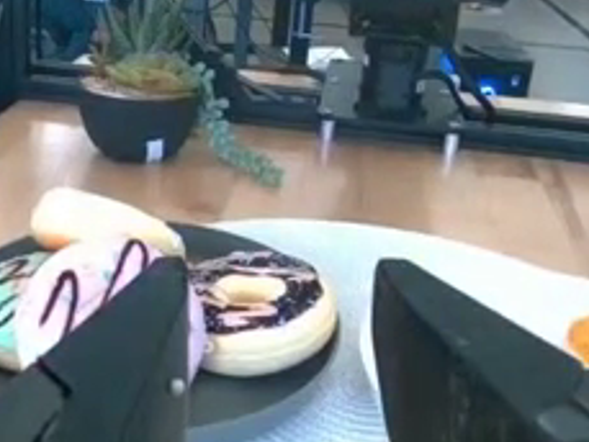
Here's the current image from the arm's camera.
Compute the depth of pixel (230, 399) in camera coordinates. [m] About 0.367 m from the camera.
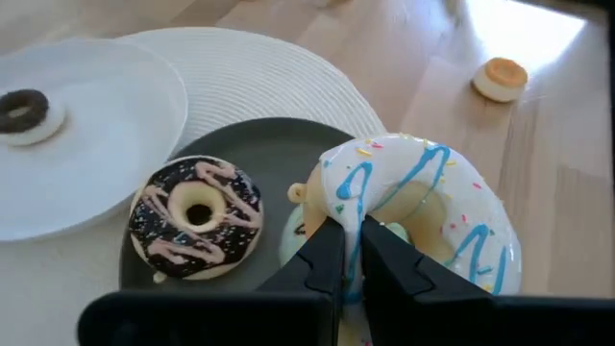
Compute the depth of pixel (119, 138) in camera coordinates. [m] About 0.245 m from the camera.
